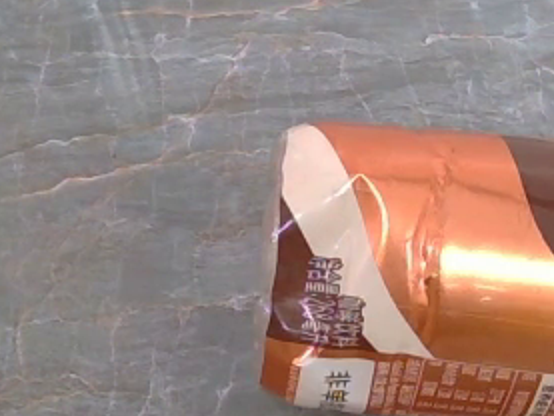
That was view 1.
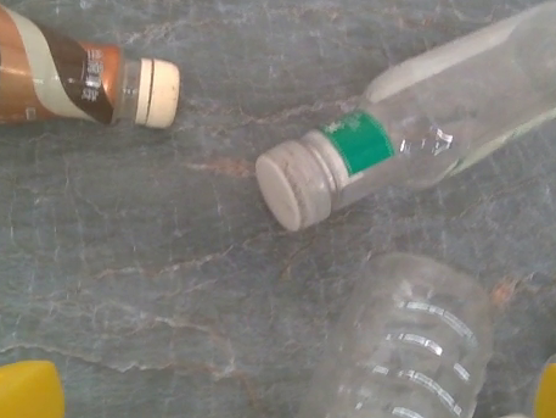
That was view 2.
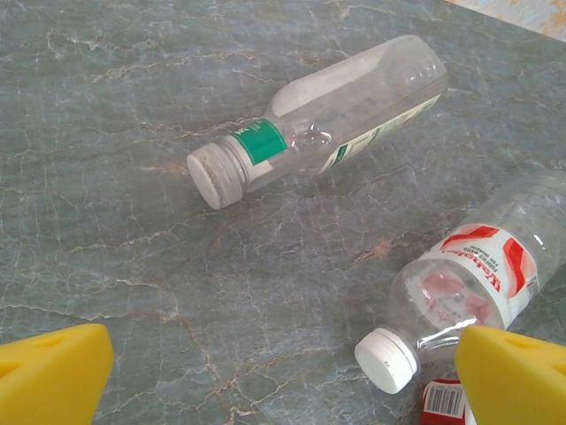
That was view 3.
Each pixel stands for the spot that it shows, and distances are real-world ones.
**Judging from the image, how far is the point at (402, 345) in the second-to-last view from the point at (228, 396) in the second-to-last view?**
About 84mm

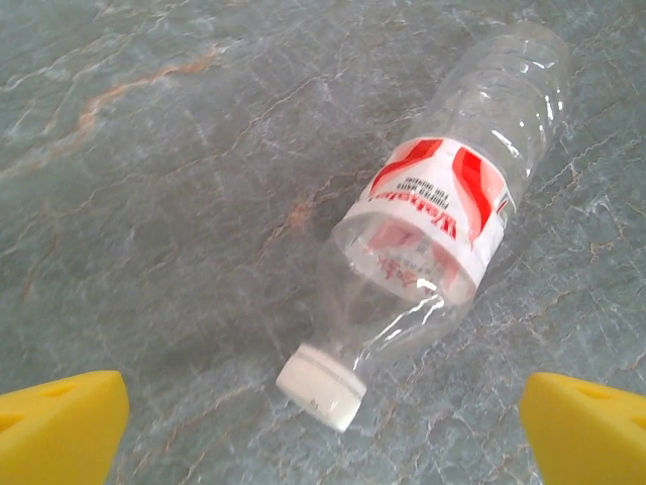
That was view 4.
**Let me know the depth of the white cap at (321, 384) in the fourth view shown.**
About 139mm

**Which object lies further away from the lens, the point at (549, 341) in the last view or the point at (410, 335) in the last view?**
The point at (549, 341) in the last view

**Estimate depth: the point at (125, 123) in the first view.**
About 269mm

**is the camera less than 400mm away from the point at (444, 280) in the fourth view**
Yep

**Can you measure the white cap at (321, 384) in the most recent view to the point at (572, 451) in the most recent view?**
About 80mm

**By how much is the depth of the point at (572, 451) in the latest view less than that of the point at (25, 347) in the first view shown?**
129mm

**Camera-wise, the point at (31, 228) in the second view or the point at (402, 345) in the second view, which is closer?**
The point at (402, 345) in the second view

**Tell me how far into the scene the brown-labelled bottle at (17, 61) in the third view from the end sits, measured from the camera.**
About 198mm

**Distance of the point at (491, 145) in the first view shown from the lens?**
About 149mm

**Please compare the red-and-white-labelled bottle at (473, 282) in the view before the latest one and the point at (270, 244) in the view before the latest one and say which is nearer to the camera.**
The red-and-white-labelled bottle at (473, 282) in the view before the latest one

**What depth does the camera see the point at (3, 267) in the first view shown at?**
About 227mm

